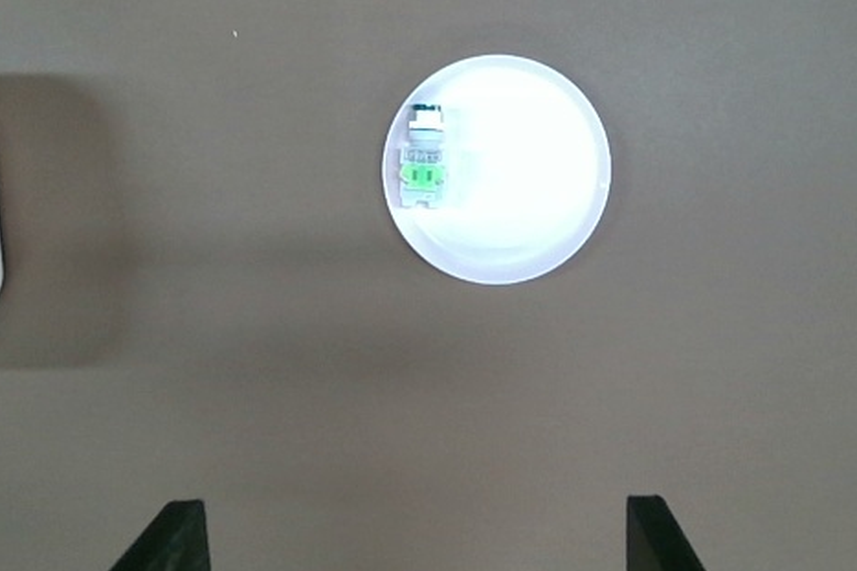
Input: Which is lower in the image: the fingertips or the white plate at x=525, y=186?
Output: The fingertips
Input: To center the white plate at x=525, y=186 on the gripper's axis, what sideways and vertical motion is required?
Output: Right 2.6 inches, then up 2.5 inches
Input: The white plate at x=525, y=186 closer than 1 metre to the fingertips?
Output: Yes
